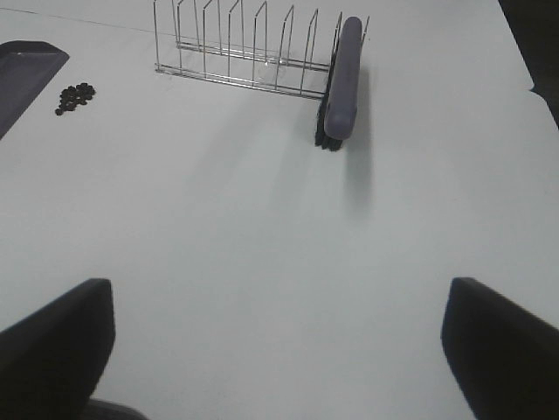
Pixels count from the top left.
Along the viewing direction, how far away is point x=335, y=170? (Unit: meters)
Depth: 0.539 metres.
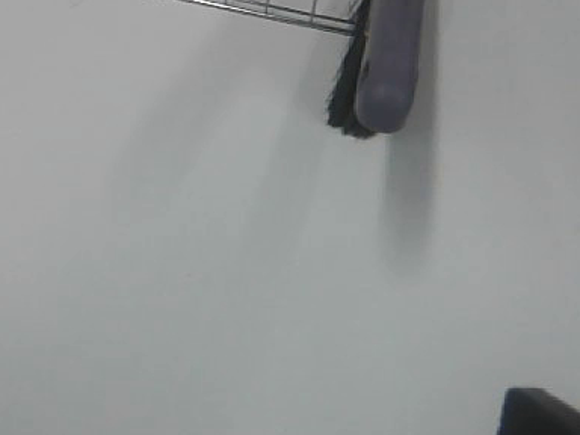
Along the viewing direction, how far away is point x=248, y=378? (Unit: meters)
Depth: 0.402 metres.
